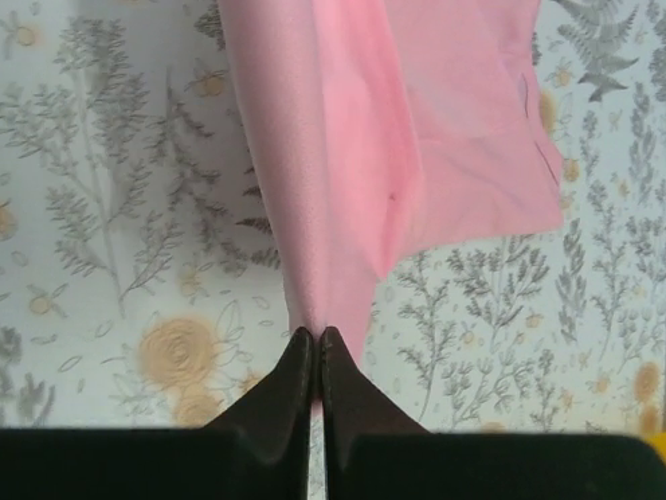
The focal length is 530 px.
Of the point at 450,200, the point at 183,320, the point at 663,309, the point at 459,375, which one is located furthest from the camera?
the point at 663,309

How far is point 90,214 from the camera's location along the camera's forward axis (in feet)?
0.897

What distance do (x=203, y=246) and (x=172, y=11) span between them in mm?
127

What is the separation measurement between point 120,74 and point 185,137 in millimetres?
45

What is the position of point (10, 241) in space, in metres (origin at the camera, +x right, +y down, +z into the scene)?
(-0.161, -0.004, 0.257)

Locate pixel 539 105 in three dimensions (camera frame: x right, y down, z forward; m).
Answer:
(0.158, -0.111, 0.411)

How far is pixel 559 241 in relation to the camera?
0.435 meters

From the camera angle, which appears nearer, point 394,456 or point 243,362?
point 394,456

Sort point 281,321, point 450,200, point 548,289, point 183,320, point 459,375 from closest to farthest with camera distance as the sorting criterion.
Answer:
point 183,320 → point 281,321 → point 450,200 → point 459,375 → point 548,289

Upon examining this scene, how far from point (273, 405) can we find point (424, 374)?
1.023 feet

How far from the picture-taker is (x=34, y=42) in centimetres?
25.6

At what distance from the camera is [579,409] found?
46.7 cm

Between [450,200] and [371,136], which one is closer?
[371,136]

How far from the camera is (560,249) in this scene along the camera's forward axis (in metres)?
0.437

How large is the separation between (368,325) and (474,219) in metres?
0.110

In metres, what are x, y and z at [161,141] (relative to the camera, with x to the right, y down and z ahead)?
(-0.093, -0.059, 0.287)

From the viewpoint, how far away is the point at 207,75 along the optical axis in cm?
29.5

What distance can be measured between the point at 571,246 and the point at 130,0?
0.369 m

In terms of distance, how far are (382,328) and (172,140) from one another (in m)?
0.182

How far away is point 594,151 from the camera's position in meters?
0.445

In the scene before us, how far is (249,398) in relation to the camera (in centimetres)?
9.2

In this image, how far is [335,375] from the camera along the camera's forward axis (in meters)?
0.104
